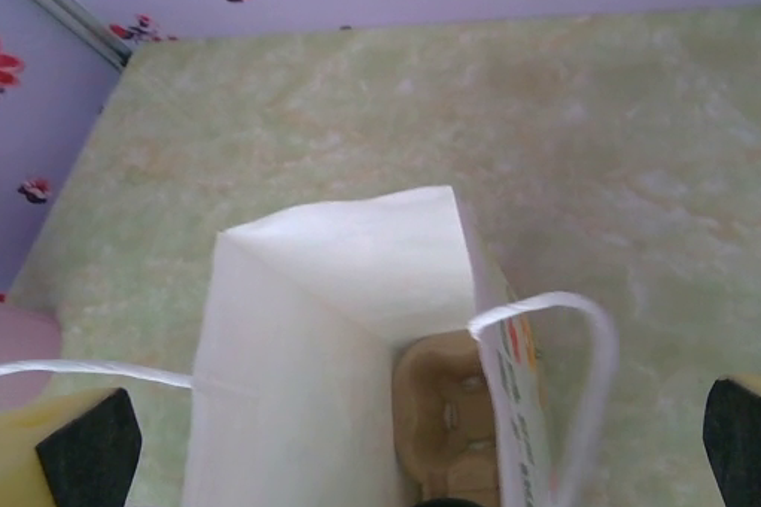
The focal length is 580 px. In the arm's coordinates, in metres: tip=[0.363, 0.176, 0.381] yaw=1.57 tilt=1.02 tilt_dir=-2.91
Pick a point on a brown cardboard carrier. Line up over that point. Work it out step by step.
Brown cardboard carrier: at (472, 419)
Where the gripper would land: (615, 495)
Offset right in the picture ≈ -0.094 m
Offset up in the picture ≈ 0.055 m
Picture right, in the arm's axes = (cos(yaw), sin(yaw)) = (cos(1.57), sin(1.57)) = (0.001, 1.000)
Picture up, in the arm's axes = (-sin(yaw), cos(yaw)) = (-1.000, 0.001)
Move = offset right × picture right + offset up × picture up = -0.094 × (0.001, 1.000) + 0.055 × (-1.000, 0.001) = (-0.055, -0.094) m
New position = tip + move = (0.363, 0.176) + (-0.055, -0.094) = (0.308, 0.082) m
Distance to move = √((-0.055)² + (-0.094)²) = 0.109 m
Lined up to begin with (within 0.02 m)? 0.109 ≥ 0.02, so no
